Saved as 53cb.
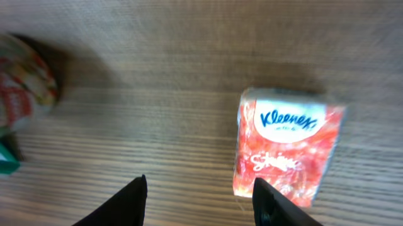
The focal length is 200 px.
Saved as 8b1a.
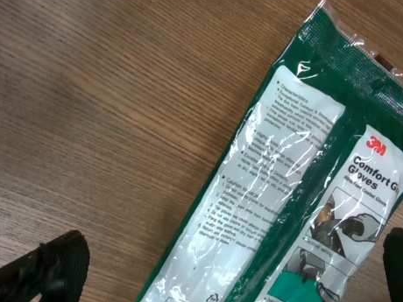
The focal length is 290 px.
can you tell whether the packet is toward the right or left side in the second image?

right

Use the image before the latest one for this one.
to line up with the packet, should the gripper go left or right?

right

